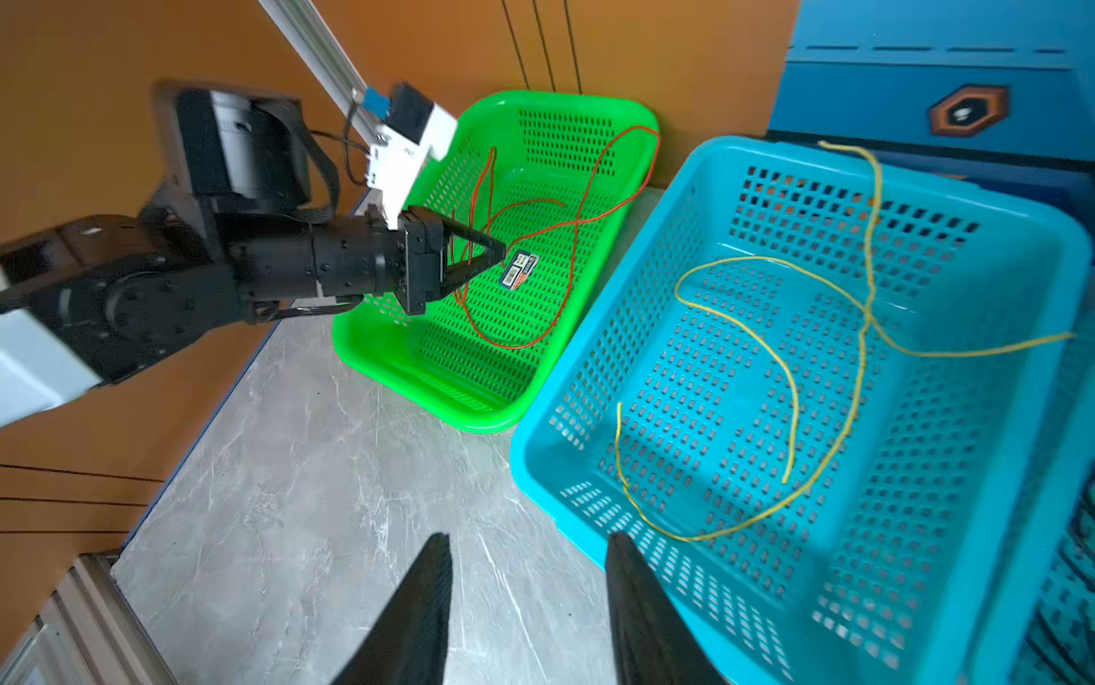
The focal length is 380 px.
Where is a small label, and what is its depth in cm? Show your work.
Pixel: (522, 262)
Endpoints: (508, 289), (529, 252)
Size in pixels = √((529 − 508)² + (289 − 252)²) = 43 px
Physical size ≈ 5.4 cm
Distance from the camera = focal length × physical size / size in pixels = 380 × 5.4 / 43 = 47.7 cm
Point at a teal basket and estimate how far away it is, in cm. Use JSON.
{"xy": [842, 593], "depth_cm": 26.8}
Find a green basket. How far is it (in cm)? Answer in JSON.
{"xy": [477, 383], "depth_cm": 45.3}
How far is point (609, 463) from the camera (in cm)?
37.6
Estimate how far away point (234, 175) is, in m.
0.219
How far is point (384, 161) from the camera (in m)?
0.284
